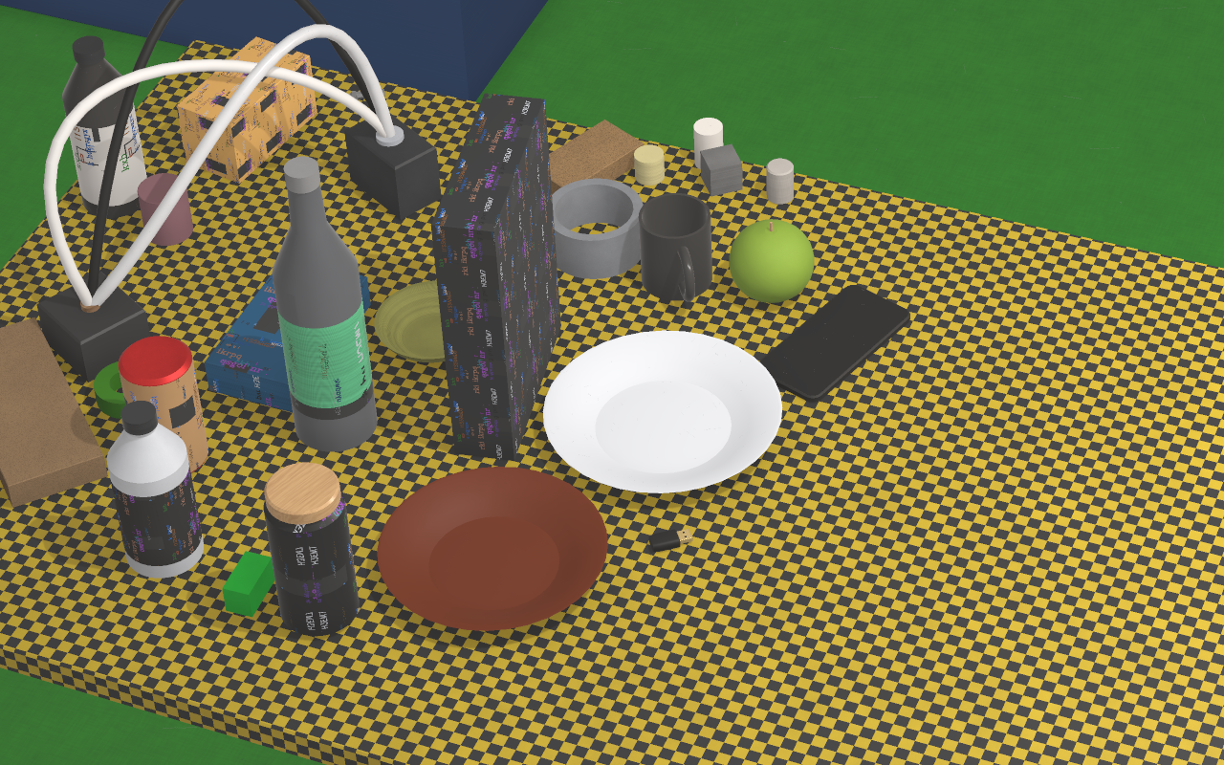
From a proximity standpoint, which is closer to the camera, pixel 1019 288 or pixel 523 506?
pixel 523 506

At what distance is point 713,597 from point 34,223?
1963 millimetres

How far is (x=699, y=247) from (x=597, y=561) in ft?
1.28

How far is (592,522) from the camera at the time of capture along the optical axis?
9.302ft

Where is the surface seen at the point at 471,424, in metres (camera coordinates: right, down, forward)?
(-0.126, 0.037, 2.906)

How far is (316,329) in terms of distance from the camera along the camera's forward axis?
284.7cm

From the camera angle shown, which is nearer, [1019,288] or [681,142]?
[1019,288]

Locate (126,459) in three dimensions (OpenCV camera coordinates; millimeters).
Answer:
(-415, 66, 2759)

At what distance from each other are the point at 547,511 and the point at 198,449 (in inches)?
12.86

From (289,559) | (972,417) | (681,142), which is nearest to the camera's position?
(289,559)

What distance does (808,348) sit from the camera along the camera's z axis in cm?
301.1

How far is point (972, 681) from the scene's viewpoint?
2705 mm

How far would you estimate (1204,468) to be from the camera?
9.456 feet

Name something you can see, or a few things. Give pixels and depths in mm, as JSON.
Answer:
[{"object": "can", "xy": [167, 389], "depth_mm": 2854}]

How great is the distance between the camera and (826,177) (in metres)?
4.49

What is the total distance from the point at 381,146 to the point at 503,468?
439 mm

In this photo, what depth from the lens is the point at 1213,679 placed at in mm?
2695

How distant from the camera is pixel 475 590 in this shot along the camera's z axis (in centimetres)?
280.3
